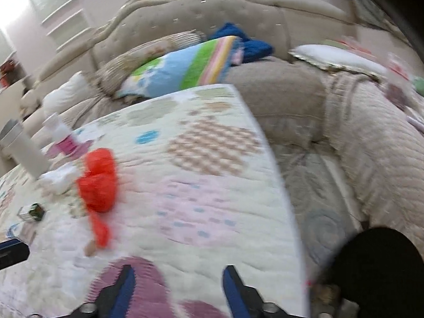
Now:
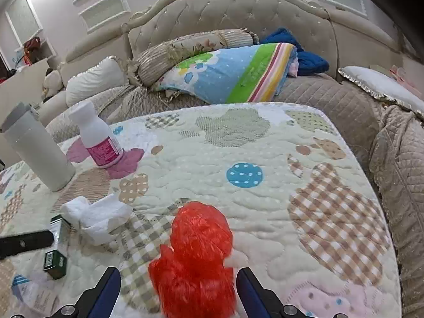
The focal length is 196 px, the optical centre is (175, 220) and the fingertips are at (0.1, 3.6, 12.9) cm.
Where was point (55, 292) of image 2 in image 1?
[34, 228]
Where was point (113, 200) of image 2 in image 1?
[69, 166]
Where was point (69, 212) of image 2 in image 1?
[44, 178]
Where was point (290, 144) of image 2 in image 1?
[184, 112]
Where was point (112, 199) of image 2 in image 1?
[68, 165]
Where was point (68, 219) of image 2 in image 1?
[43, 184]
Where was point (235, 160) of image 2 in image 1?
[145, 130]
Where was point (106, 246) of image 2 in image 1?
[65, 194]
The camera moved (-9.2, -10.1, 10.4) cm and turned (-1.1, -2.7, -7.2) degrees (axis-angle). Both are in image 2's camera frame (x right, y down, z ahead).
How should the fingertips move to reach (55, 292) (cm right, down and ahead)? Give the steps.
In image 1: (34, 228)
Lens distortion: too large to triangulate
Depth ≈ 18.3 cm
Right of the camera ≈ -13.8 cm
Down from the camera ≈ 8.2 cm
Offset = (right, down, depth) - fingertips = (-13.8, 8.2, 18.3) - (0.1, 3.6, 12.9) = (-13.9, 4.6, 5.4) cm
Is that point where the fingertips would close? no
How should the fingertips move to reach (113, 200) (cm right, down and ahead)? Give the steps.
In image 1: (69, 166)
Lens distortion: too large to triangulate
Depth ≈ 19.3 cm
Right of the camera ≈ -6.3 cm
Down from the camera ≈ -2.1 cm
Offset = (right, down, depth) - fingertips = (-6.3, -2.1, 19.3) - (0.1, 3.6, 12.9) = (-6.4, -5.7, 6.4) cm
Is that point where the fingertips would close? no
